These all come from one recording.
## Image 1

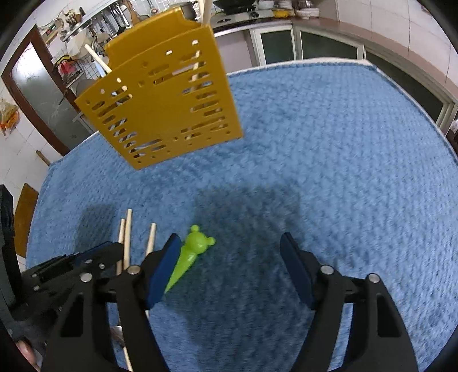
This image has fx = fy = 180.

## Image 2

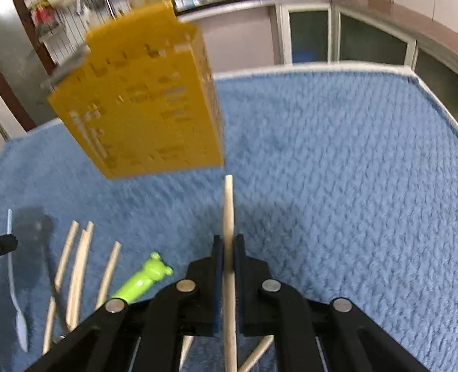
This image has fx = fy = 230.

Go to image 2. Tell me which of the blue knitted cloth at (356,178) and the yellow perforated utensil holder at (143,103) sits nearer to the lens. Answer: Should be the yellow perforated utensil holder.
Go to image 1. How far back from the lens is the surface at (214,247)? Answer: Roughly 14.0 cm.
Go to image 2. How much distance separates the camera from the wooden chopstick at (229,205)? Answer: I'd say 14.0 cm.
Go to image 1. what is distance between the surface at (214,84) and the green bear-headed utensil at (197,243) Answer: I get 13.7 cm.
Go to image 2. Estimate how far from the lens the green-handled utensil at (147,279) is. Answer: Maybe 17.2 cm.
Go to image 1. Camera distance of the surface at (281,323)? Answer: 9.6 cm from the camera.
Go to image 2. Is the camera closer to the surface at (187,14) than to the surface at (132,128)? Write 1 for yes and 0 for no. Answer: 0
